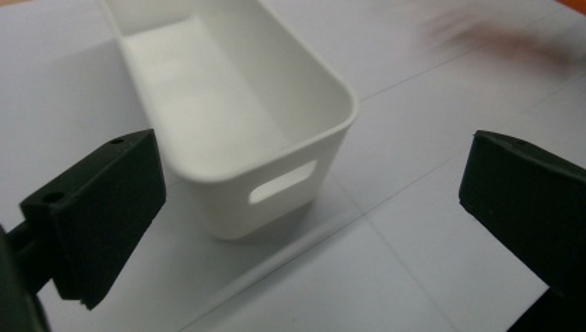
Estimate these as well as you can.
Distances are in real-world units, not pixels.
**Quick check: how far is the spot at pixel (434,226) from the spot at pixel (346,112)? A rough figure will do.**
Roughly 124 millimetres in a straight line.

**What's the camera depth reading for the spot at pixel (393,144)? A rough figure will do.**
261 millimetres.

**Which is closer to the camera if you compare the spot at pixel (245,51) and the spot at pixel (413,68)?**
The nearer one is the spot at pixel (245,51).

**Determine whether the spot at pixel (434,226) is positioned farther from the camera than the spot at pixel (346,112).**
Yes

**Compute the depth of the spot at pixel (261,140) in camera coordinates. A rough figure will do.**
I'd estimate 249 millimetres.

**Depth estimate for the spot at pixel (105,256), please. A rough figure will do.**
Maybe 64 millimetres.

